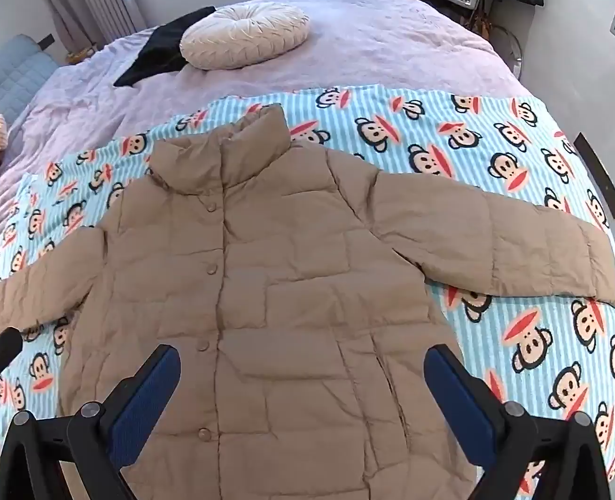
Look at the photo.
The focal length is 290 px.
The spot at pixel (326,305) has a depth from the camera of 31.6 cm.
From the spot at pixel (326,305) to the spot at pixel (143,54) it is 99.4 cm.
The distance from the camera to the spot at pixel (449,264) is 32.3 cm.
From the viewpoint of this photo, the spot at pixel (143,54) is 68.8 cm away.
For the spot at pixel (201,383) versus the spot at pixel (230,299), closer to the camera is the spot at pixel (201,383).
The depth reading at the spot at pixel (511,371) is 27.5 cm.
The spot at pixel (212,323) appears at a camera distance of 32.2 cm.
